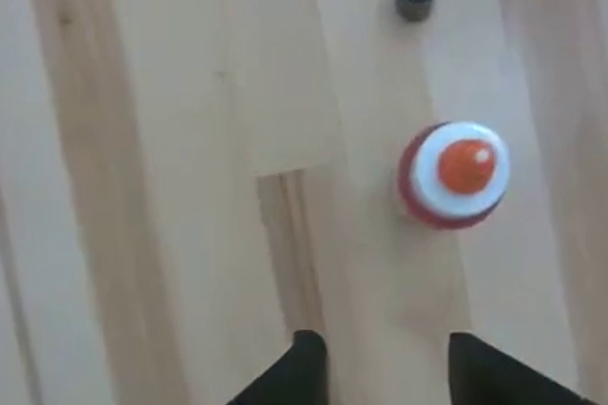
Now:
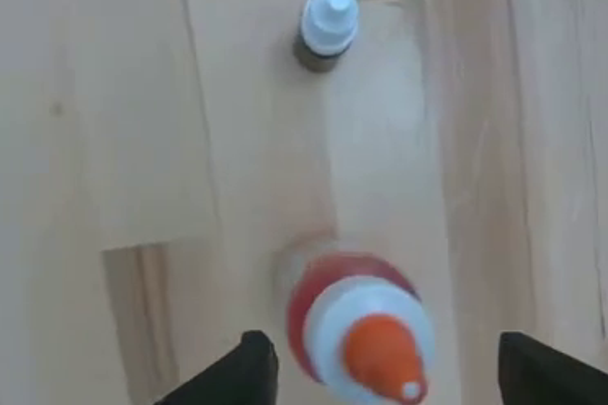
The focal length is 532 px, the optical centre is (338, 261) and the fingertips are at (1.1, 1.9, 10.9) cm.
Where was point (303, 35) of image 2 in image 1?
out of view
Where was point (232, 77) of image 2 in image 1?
[348, 33]
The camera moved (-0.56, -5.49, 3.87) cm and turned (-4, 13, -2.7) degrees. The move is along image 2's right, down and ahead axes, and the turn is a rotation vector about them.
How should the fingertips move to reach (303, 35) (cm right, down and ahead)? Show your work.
Match in image 1: out of view, so can't triangulate
Depth by eye ≈ 16.8 cm
Right of the camera = (x - centre x) × depth / focal length = (303 - 338) × 16.8 / 532 = -1.1 cm
Down from the camera = (y - centre y) × depth / focal length = (35 - 261) × 16.8 / 532 = -7.1 cm
Offset = (right, down, depth) - fingertips = (-1.1, -7.1, 16.8) - (1.1, 1.9, 10.9) = (-2.2, -9.0, 5.9) cm
Between the fingers? no
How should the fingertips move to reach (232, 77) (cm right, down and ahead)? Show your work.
Match in image 1: (348, 33)
Lens distortion: small
Without the rotation = (348, 33) rotated by (4, -13, 2.7) degrees = (236, -20)
Shift in y = -20 - 77 = -97 px
Pixels from centre = -20 - 261 = -281 px
Depth = (focal length × move down - pixels from centre × move ahead) / shift = (532 × (-5.49) - (-281) × 3.87) / (-97) = (-2920.68 - (-1087.47)) / (-97) = -1833.21 / (-97) = 18.9 cm
Right of the camera = (x - centre x) × depth / focal length = (232 - 338) × 18.9 / 532 = -3.8 cm
Down from the camera = (y - centre y) × depth / focal length = (77 - 261) × 18.9 / 532 = -6.5 cm
Offset = (right, down, depth) - fingertips = (-3.8, -6.5, 18.9) - (1.1, 1.9, 10.9) = (-4.9, -8.4, 8.0) cm
Between the fingers? no
